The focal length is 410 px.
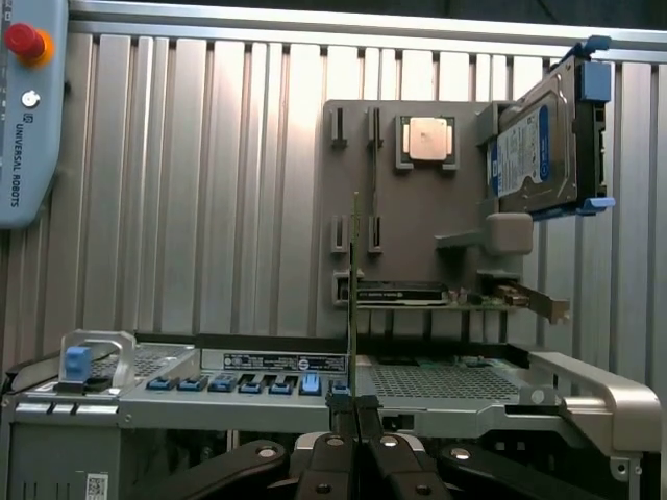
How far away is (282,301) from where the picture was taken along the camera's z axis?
1.372ft

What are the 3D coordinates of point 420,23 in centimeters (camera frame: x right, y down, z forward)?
(9.4, -24.8, 43.5)

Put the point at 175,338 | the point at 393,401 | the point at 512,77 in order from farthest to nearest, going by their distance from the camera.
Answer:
the point at 512,77 → the point at 175,338 → the point at 393,401

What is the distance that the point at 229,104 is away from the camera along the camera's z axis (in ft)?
1.400

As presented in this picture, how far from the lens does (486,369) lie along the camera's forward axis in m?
0.365

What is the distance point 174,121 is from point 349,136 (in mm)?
183

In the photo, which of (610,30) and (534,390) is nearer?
(534,390)

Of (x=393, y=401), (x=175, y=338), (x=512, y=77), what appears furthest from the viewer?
(x=512, y=77)

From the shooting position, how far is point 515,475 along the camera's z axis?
0.091 m

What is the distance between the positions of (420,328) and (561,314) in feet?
0.486

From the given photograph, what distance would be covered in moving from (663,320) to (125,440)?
0.520m

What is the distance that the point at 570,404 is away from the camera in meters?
0.266

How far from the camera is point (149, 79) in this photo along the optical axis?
426mm

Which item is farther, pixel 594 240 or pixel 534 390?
pixel 594 240

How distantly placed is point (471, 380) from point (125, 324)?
33.5cm

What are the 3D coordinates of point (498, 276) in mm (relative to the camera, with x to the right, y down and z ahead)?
(156, 21, 385)

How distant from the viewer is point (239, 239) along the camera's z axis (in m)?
0.421

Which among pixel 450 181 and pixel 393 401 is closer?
pixel 393 401

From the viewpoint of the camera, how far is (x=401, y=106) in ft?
1.393

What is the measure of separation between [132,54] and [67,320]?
11.18 inches

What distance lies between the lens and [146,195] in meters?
0.421

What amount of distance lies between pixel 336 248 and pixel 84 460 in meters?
0.253

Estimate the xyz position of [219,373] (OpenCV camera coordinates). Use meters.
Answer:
(-0.108, 0.114, 0.392)
